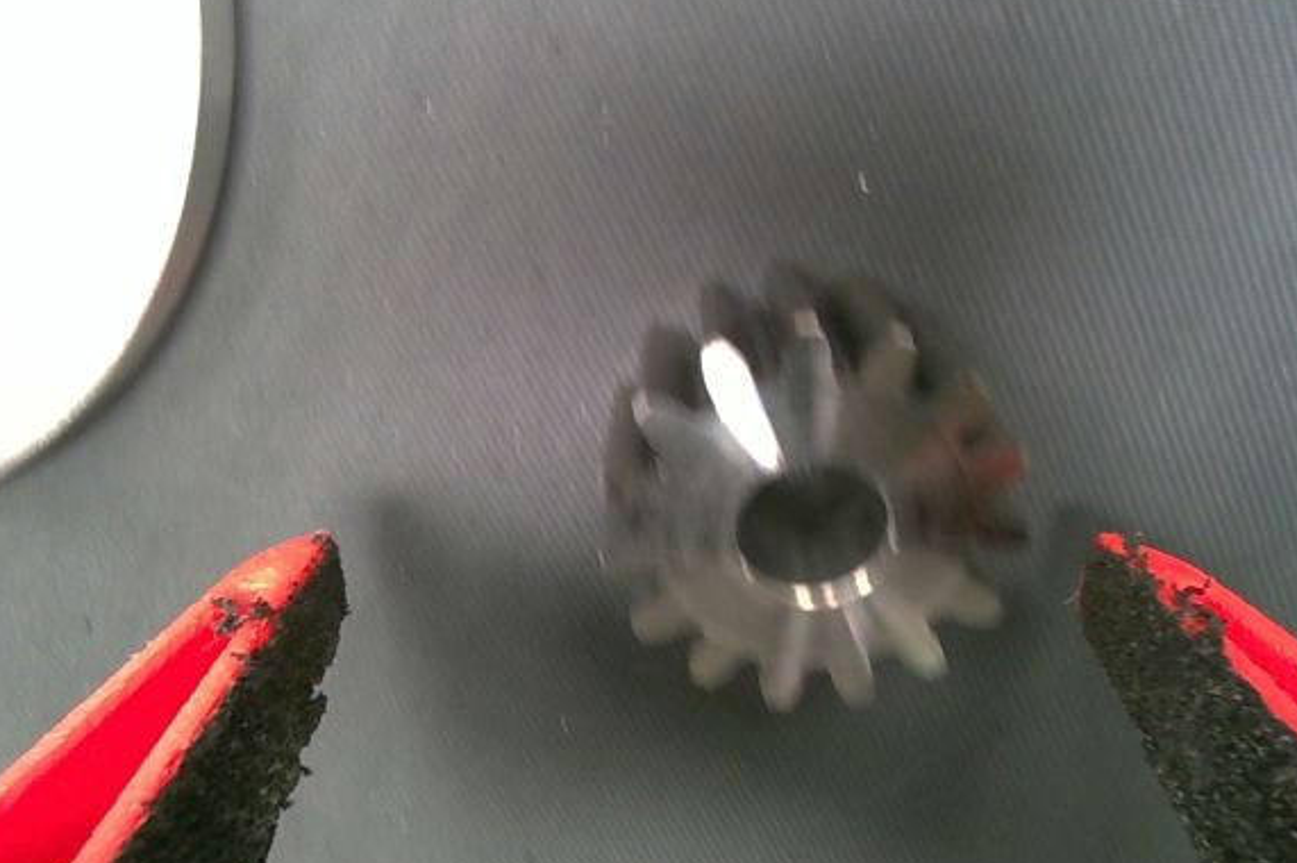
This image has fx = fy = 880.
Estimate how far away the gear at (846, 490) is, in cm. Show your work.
True span ≈ 4.0 cm
Edges: (607, 485), (1002, 494)
Span in pixels = √((1002 − 607)² + (494 − 485)²) = 395 px
Distance = focal length × true span ÷ span in pixels = 880 × 4.0 ÷ 395 = 8.9 cm
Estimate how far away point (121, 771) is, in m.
0.067
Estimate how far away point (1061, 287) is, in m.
0.100
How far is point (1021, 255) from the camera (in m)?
0.099
